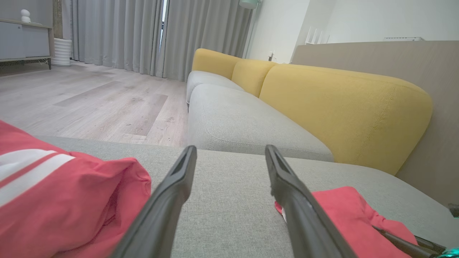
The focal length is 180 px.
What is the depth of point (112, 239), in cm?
14.2
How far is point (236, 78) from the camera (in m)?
2.397
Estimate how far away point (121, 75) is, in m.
2.615
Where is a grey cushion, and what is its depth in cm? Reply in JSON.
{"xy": [236, 124], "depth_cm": 65.7}
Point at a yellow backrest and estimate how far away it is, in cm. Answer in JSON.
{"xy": [364, 111], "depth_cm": 67.5}
